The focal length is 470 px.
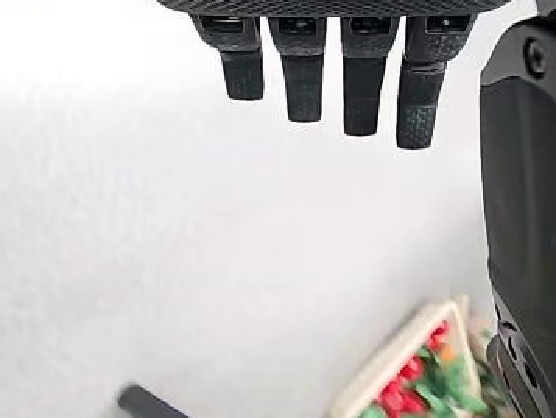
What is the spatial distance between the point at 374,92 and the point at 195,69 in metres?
0.574

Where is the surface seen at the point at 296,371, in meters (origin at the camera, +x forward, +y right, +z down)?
(0.887, 0.039, 0.290)

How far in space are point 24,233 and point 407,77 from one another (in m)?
0.529

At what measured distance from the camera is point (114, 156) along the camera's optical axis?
24.03 inches

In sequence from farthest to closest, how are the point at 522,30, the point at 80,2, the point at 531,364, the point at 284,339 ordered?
the point at 284,339, the point at 80,2, the point at 531,364, the point at 522,30

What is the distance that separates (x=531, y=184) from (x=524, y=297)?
0.024 meters

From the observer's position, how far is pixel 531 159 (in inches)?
2.89

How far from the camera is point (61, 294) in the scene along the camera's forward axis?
1.939 feet

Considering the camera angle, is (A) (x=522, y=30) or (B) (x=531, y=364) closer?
(A) (x=522, y=30)

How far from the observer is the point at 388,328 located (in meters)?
1.089

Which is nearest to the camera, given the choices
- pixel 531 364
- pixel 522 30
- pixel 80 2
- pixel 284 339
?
pixel 522 30

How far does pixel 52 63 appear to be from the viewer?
0.548 metres

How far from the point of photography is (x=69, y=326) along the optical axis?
23.70 inches

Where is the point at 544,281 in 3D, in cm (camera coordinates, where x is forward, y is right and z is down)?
(7.9, 4.6, 1.2)

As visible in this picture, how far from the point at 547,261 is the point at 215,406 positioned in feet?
2.494

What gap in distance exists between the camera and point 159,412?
60.0 centimetres

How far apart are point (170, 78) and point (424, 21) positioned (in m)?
0.598

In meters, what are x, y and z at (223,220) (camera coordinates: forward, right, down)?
(0.737, -0.080, 0.015)

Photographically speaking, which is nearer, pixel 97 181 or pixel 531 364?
pixel 531 364

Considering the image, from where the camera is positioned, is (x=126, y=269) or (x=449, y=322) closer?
(x=126, y=269)

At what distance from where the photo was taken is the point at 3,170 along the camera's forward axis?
0.534 m

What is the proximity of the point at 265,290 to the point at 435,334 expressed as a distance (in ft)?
1.701

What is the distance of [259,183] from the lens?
30.59 inches
